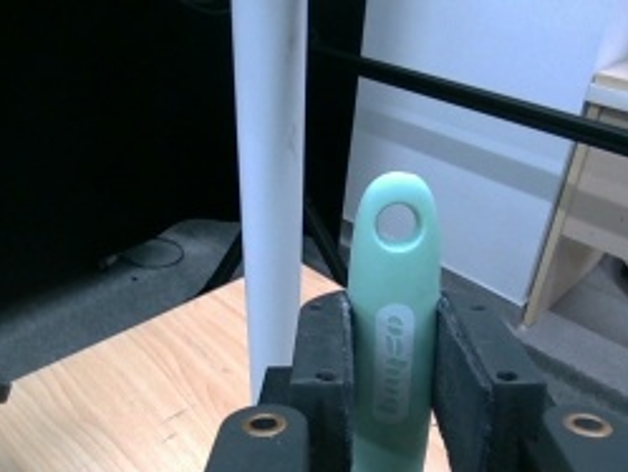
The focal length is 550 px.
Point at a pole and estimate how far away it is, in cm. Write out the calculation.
Location: (268, 190)
Edges: (240, 200), (301, 200)
Size in the image = 301 - 240 = 61 px
Real size ≈ 1.8 cm
Distance from the camera = focal length · real size / size in the image = 550 · 1.8 / 61 = 16.2 cm
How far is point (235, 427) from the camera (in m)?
0.069
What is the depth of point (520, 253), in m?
1.566
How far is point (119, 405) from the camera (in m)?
0.535
